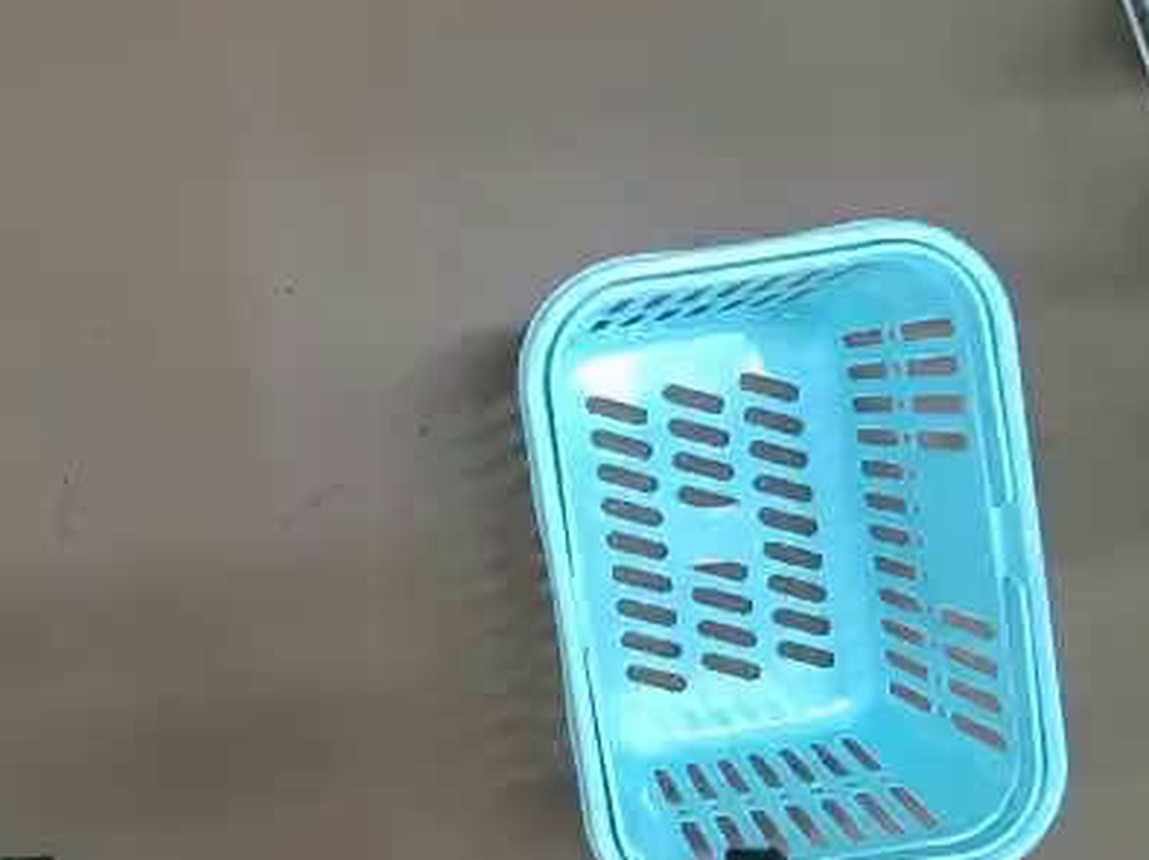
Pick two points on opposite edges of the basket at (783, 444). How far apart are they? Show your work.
Physical size ≈ 19.6 cm
Edge pixels: (556, 604), (1036, 536)
Apparent size = √((1036 - 556)² + (604 - 536)²) = 485 px
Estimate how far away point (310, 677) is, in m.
0.600
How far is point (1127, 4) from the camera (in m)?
0.589
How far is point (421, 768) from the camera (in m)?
0.604
